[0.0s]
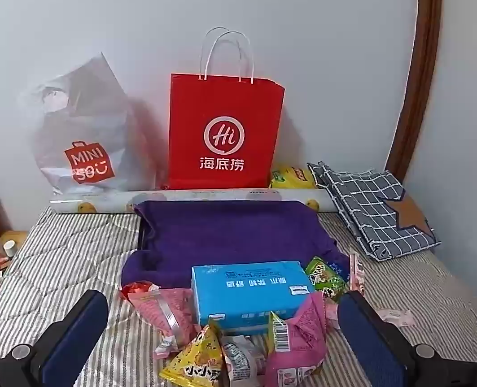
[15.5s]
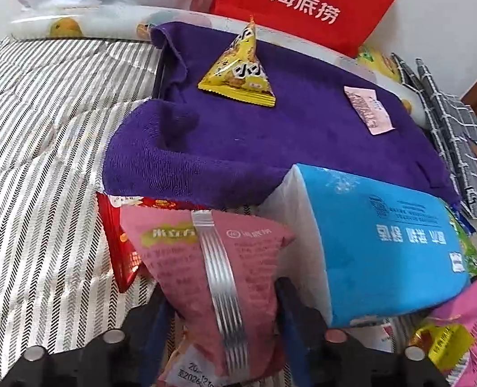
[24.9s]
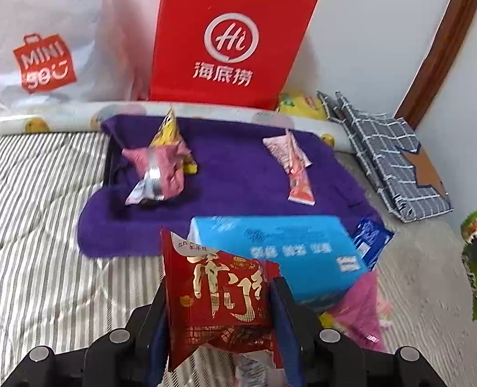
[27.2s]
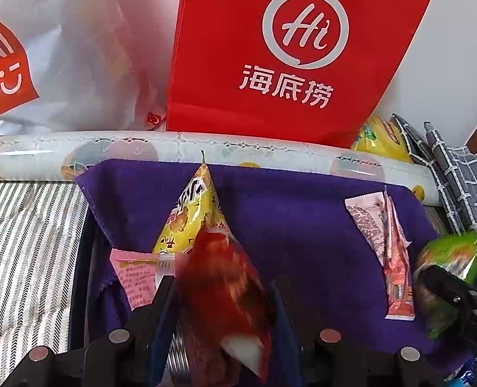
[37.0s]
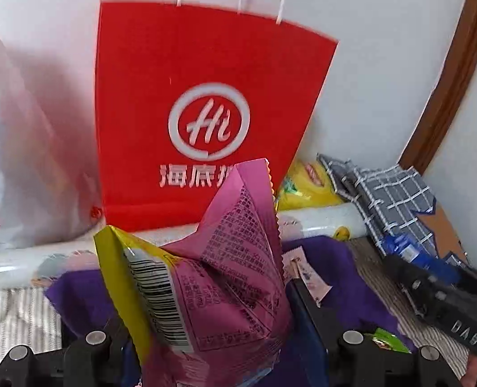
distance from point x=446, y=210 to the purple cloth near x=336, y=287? ~461 mm
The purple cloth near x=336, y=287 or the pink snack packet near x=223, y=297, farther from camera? the purple cloth
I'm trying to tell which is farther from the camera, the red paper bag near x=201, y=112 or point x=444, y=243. point x=444, y=243
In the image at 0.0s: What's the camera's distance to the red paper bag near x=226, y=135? ~567 mm
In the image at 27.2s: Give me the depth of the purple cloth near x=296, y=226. ~238 mm
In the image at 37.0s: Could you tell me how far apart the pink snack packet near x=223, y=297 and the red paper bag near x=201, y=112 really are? ~209 mm
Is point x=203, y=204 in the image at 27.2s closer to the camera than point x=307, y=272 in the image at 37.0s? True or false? true
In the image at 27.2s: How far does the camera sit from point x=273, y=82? ~251 mm
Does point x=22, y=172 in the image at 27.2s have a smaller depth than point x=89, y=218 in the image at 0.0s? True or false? true
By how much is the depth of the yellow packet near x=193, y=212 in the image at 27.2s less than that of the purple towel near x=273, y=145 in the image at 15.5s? 66 mm
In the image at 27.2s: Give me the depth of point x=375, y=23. ~205 mm
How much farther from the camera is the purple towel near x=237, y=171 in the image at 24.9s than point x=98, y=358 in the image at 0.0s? 122 mm
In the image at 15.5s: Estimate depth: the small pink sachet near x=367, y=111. ~313 mm
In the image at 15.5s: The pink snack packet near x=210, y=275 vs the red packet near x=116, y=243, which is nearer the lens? the pink snack packet
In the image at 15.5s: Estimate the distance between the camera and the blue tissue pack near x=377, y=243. ~126 mm
